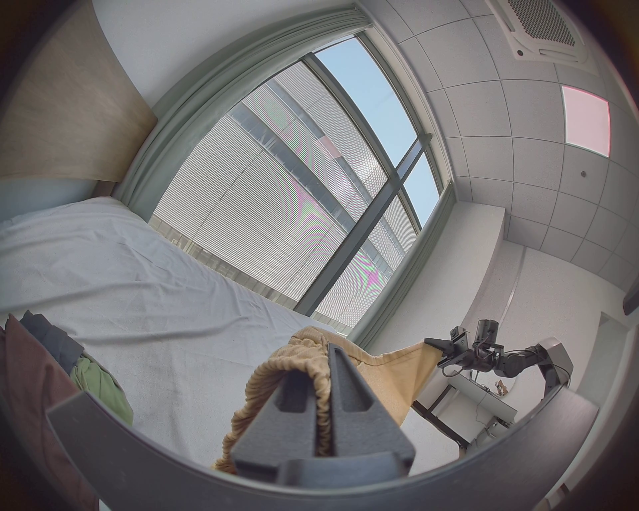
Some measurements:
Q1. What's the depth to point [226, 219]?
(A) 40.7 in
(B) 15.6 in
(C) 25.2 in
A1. (A)

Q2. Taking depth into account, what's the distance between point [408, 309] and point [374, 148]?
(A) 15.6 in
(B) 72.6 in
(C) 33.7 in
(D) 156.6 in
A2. (B)

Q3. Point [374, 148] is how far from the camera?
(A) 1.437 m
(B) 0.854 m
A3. (A)

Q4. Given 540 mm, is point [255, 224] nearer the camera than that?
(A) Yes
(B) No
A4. (B)

